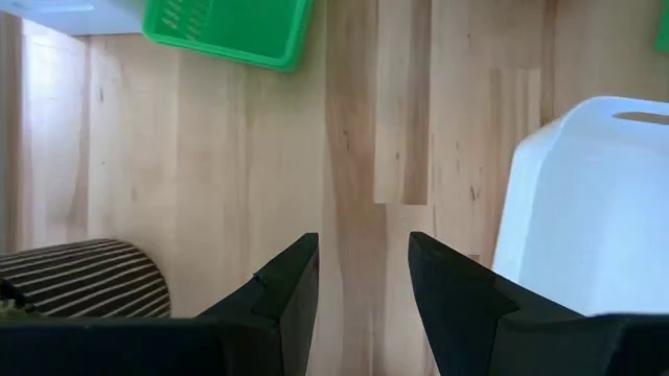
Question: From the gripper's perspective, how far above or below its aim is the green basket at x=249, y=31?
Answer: 9 centimetres up

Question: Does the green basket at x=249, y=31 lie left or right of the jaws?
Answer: left

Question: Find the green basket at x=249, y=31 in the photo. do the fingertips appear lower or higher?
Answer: lower

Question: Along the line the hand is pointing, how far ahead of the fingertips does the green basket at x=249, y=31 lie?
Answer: 24 centimetres

